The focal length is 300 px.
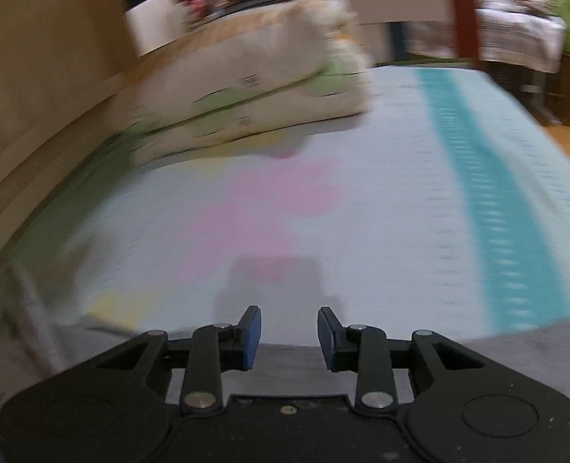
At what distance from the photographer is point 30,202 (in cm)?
60.6

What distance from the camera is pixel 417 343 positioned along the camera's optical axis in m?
0.078

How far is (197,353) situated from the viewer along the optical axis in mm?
73

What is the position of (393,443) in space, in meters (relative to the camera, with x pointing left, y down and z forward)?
(-0.020, 0.038, 0.043)

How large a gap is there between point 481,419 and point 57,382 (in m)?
0.094

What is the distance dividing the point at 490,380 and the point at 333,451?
41 mm

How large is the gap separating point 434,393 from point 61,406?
0.267 feet

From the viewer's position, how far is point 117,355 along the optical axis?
0.227 feet

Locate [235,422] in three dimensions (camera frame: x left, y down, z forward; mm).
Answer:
(10, 37, 50)

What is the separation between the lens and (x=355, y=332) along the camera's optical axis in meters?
0.091

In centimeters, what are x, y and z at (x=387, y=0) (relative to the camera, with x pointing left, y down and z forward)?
(-31.7, -74.0, 71.2)

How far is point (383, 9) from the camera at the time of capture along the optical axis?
73.8 centimetres

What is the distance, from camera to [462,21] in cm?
66.1

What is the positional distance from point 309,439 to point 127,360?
0.055 meters

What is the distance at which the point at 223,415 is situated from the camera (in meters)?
0.051

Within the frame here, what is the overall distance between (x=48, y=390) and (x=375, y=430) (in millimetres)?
72

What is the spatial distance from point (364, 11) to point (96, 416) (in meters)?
1.069

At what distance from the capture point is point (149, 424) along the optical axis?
4.5 centimetres
